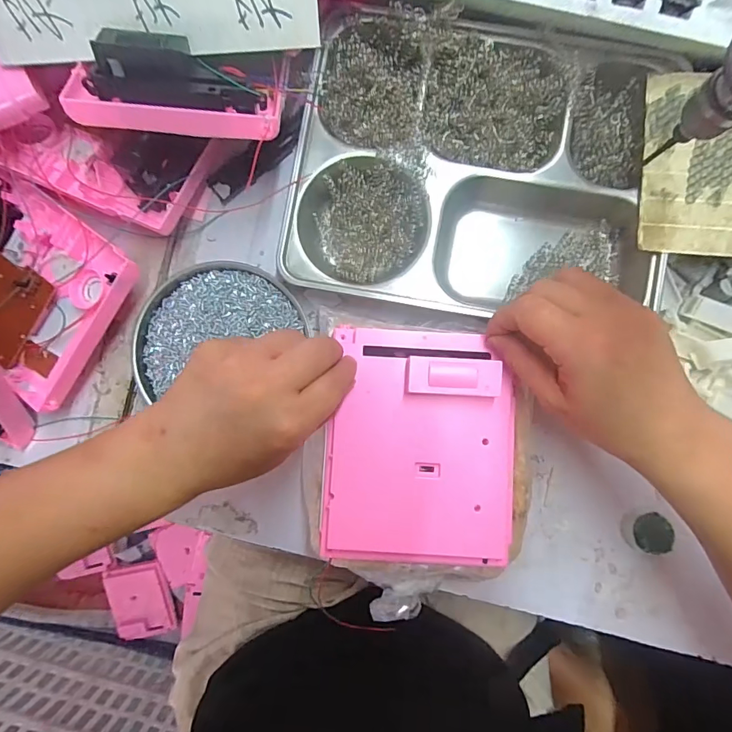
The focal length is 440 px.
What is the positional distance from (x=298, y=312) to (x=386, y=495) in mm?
152

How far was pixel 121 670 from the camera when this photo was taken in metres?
0.917

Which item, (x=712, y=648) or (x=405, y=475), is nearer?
(x=405, y=475)

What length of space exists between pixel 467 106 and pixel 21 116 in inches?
12.56

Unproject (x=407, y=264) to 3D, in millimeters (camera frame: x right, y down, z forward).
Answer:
(32, -78, 341)

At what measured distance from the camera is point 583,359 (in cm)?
23.7

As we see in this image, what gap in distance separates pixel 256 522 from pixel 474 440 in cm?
18.7

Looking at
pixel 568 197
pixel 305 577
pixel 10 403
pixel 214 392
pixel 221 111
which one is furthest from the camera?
pixel 305 577

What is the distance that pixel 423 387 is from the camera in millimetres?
288

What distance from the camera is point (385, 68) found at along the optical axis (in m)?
0.331

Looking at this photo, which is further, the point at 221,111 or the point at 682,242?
the point at 682,242

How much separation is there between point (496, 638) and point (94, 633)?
3.331ft

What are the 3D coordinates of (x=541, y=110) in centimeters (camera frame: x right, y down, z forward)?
(13.3, -19.3, 33.5)

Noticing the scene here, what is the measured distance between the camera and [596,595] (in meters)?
0.347

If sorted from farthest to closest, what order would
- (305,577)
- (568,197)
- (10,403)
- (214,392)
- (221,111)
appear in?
(305,577)
(568,197)
(10,403)
(221,111)
(214,392)

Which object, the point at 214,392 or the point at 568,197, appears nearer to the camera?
the point at 214,392

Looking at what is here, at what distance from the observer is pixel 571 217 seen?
1.180 feet

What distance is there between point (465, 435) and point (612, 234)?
0.676 feet

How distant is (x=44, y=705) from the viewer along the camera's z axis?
79.8 cm

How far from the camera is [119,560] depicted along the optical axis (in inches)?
39.27

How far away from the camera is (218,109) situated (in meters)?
0.278

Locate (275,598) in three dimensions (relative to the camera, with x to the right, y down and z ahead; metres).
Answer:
(-0.083, 0.214, 0.407)
